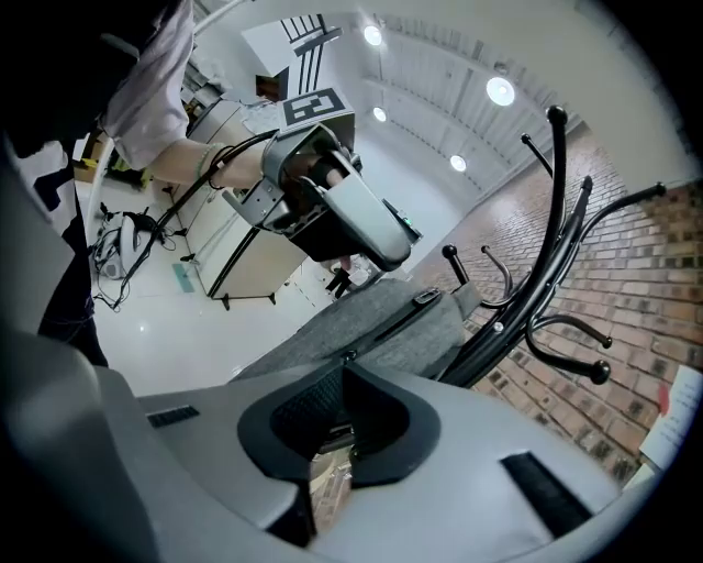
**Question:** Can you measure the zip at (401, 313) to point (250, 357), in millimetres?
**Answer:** 1542 millimetres.

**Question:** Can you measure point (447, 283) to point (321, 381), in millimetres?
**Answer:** 2062 millimetres.

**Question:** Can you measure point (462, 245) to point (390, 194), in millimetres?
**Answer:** 3458 millimetres.

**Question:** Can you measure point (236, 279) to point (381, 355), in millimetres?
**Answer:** 1670 millimetres.

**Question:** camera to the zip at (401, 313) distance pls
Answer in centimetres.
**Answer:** 13.7 centimetres.

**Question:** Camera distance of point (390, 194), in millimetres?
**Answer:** 4974 millimetres.

